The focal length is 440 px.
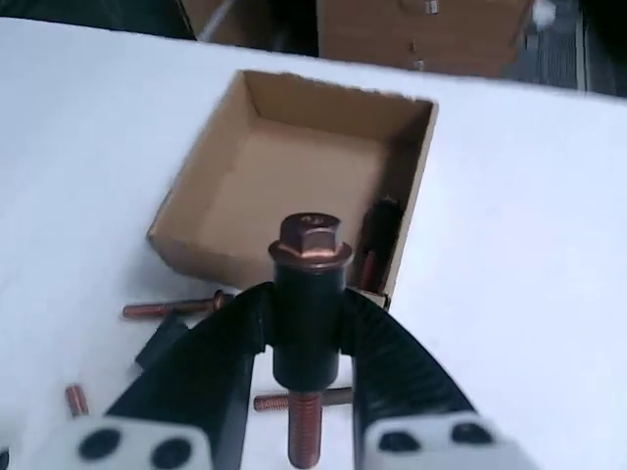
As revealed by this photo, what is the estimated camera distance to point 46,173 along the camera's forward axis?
1.203 feet

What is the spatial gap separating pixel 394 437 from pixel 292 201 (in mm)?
267

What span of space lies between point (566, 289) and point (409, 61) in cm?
102.2

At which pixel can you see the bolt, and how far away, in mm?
(313, 245), 112 mm

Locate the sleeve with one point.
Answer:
[307, 329]

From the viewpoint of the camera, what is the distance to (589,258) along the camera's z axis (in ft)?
0.97

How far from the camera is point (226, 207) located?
334mm

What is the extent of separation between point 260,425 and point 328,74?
29.8cm

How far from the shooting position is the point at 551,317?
278mm

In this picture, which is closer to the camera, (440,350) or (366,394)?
(366,394)

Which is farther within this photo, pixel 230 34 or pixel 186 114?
pixel 230 34

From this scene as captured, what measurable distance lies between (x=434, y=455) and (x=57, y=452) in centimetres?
6.0

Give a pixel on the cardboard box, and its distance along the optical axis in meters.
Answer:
[284, 187], 0.341 meters

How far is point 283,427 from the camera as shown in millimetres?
259

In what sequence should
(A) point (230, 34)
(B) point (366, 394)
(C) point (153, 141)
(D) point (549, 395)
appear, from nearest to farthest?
(B) point (366, 394)
(D) point (549, 395)
(C) point (153, 141)
(A) point (230, 34)

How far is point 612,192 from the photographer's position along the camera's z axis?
1.047 feet

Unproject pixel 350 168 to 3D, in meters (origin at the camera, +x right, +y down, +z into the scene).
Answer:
(0.022, -0.052, 0.345)

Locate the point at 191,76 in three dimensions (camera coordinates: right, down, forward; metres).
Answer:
(-0.123, -0.148, 0.415)

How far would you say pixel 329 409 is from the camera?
0.860 feet

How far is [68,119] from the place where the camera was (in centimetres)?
39.6
